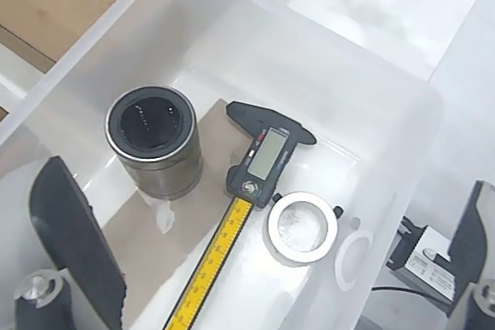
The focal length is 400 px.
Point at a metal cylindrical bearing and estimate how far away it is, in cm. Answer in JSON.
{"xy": [153, 131], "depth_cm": 24.6}
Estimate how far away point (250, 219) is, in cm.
28.6
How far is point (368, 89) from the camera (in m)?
0.252
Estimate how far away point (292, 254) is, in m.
0.266
